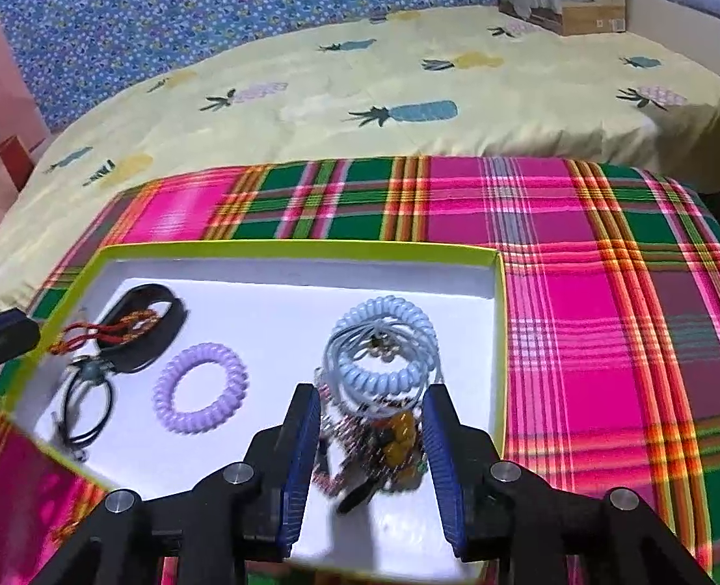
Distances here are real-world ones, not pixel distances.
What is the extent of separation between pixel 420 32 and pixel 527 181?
95.8 centimetres

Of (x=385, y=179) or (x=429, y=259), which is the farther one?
(x=385, y=179)

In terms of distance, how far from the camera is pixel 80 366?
208mm

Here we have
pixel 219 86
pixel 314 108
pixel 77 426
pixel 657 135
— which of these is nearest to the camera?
pixel 77 426

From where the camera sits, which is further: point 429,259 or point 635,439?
point 429,259

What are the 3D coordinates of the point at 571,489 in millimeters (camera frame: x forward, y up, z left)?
(133, -81, -86)

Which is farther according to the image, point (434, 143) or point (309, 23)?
point (309, 23)

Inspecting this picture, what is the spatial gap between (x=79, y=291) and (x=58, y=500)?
0.149 m

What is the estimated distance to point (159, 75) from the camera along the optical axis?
1092 mm

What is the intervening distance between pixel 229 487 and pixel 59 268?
369 mm

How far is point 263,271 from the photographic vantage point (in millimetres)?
235

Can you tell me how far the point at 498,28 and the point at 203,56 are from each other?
94.5 cm

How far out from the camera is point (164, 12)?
0.944 meters

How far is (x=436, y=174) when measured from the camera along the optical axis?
29.4 centimetres

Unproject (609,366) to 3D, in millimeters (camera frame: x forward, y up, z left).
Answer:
(166, -36, -122)

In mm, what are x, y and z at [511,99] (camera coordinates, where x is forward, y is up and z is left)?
(559, 313, -242)

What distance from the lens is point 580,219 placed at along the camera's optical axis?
0.236 metres

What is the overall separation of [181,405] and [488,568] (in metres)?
0.166

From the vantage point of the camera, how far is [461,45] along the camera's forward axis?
834 mm

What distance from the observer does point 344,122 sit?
0.565m

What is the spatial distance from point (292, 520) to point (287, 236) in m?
0.224

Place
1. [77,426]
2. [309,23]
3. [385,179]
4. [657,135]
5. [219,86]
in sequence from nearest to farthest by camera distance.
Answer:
[77,426] → [385,179] → [657,135] → [219,86] → [309,23]

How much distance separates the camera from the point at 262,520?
67 millimetres
